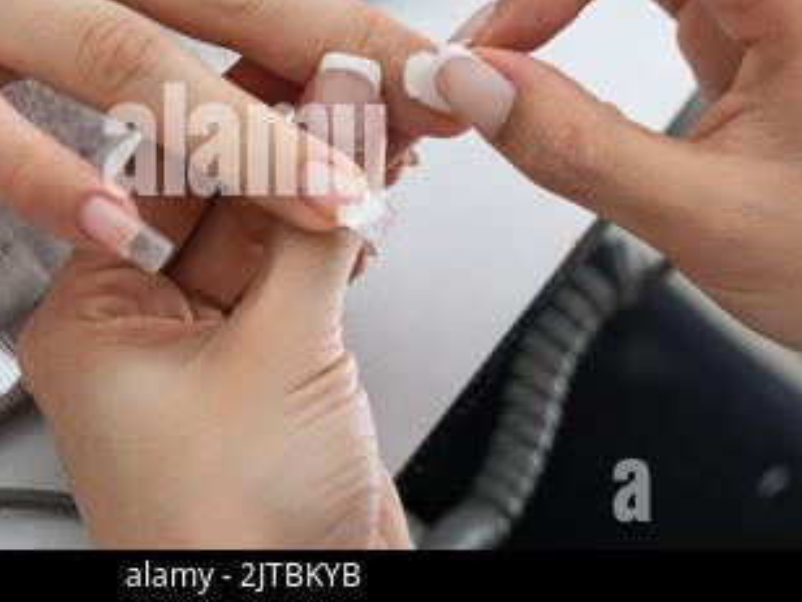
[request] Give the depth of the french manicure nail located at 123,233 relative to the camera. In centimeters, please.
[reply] 33.3
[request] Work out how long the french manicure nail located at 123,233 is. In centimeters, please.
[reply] 1.8
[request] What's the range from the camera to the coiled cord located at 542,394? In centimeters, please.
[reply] 48.3
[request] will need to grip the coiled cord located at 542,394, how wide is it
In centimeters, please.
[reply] 1.8
